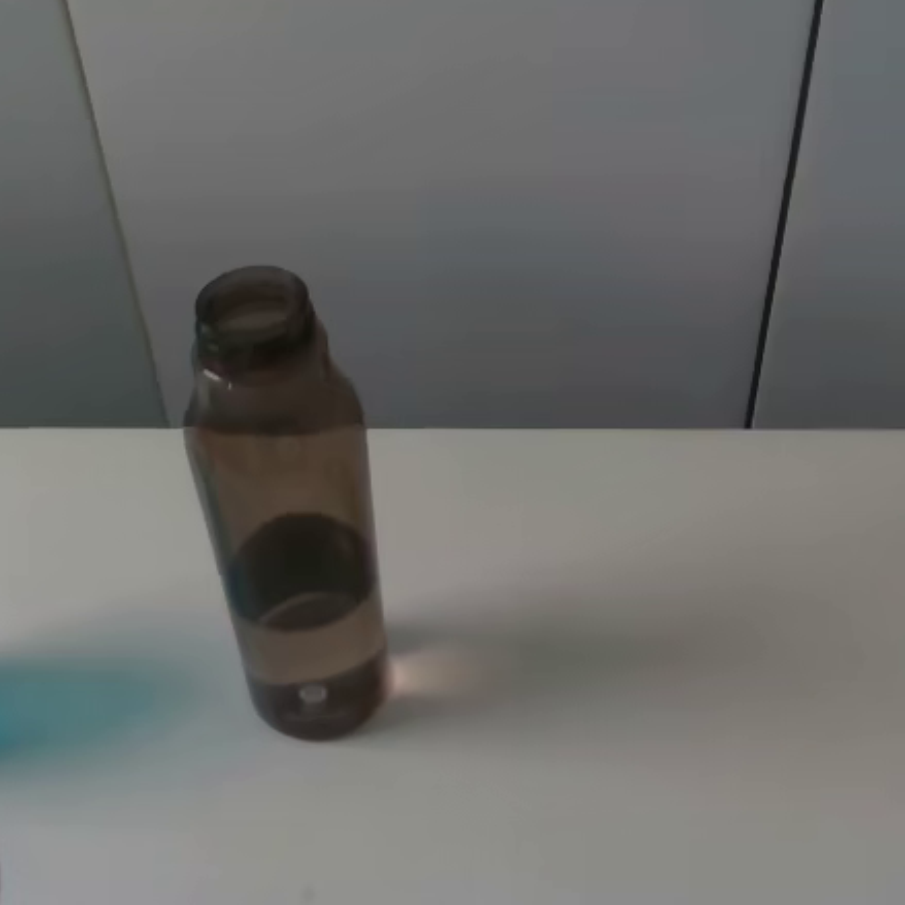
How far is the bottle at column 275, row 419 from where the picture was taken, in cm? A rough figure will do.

42

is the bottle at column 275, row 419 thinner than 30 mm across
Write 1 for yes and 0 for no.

0

